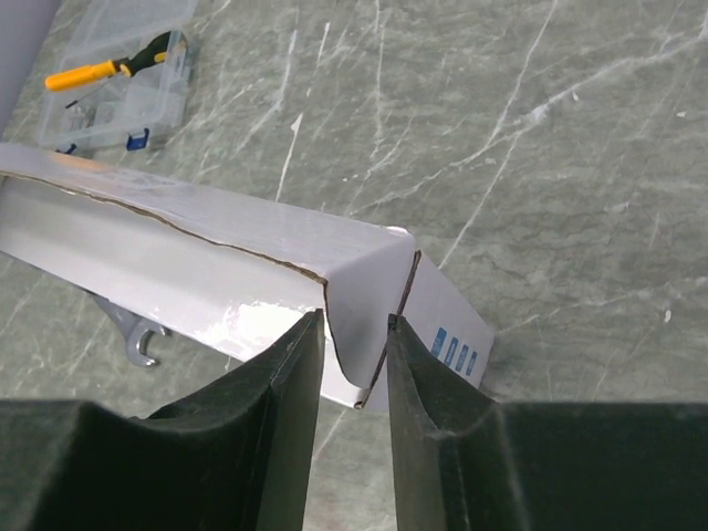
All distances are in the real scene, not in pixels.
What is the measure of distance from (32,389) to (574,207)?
57.6 centimetres

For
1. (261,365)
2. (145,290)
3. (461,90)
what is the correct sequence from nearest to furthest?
(261,365) < (145,290) < (461,90)

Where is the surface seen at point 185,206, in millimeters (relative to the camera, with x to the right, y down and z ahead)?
(-65, -23, 187)

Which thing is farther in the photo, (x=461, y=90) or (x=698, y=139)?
(x=461, y=90)

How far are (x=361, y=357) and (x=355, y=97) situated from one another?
1.220 ft

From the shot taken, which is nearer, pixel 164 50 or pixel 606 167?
pixel 606 167

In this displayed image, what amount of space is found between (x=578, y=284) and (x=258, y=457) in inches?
12.73

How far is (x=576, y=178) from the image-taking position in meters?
0.363

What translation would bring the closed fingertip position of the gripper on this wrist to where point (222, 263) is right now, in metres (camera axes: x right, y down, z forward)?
(-0.052, -0.019, 0.046)

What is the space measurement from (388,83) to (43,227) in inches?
12.68

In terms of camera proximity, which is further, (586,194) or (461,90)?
(461,90)

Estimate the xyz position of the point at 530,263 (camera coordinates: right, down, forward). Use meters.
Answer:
(0.134, -0.001, 0.358)

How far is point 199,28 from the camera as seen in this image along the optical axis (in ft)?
1.962

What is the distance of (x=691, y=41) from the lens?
0.356 m

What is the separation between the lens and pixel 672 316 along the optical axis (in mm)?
312

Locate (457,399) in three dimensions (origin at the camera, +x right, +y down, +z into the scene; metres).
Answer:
(0.017, 0.023, 0.080)

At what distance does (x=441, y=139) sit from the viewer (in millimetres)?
419

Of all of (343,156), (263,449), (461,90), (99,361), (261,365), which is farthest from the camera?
(99,361)

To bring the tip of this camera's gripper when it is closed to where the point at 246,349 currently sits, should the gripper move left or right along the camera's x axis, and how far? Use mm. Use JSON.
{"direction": "left", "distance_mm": 40}

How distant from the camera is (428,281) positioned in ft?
0.611

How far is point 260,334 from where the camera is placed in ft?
0.588

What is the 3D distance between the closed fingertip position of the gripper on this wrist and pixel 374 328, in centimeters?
1.0

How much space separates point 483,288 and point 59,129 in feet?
1.805

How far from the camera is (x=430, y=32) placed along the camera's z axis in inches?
17.98

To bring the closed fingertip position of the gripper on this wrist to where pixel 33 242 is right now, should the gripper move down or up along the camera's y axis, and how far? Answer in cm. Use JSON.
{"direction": "up", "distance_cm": 3.0}

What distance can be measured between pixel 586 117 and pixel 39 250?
0.385m

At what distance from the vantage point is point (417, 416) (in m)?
0.072
